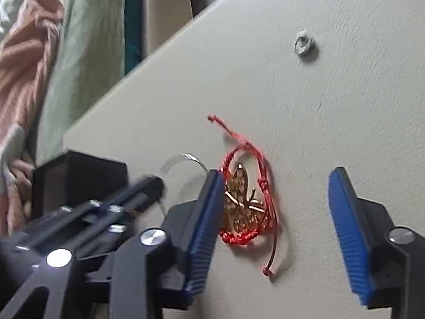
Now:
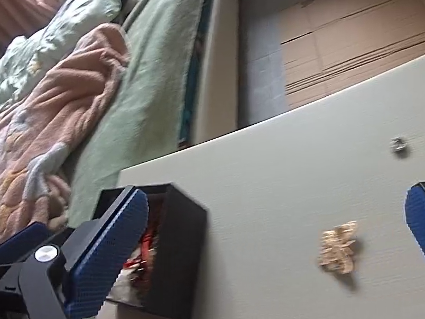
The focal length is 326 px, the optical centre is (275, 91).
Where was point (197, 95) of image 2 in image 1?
[143, 25]
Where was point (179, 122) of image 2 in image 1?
[123, 59]
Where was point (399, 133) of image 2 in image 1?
[306, 28]
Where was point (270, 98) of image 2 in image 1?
hidden
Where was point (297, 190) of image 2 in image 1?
[198, 125]
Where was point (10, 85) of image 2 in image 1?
out of view
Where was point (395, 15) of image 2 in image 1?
out of view
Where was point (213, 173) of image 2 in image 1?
[126, 119]
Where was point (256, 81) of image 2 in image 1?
out of view
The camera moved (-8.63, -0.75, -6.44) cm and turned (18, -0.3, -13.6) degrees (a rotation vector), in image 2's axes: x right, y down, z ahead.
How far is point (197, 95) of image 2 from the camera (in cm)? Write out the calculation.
In image 1: (143, 25)
Lens distortion: too large to triangulate
Depth ≈ 75.8 cm
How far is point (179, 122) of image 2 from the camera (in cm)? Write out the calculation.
In image 1: (123, 59)
Lens distortion: too large to triangulate
Depth ≈ 61.3 cm
